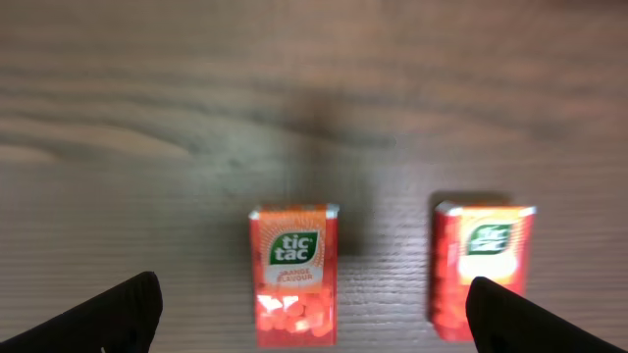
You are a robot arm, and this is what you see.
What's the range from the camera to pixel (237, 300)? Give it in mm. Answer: approximately 150 mm
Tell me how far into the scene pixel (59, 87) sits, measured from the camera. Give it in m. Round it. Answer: approximately 0.14 m
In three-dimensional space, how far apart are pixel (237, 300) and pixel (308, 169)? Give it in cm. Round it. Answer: approximately 7 cm
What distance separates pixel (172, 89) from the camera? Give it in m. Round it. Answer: approximately 0.14 m
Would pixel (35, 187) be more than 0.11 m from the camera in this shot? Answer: yes
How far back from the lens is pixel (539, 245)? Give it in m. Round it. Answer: approximately 0.15 m
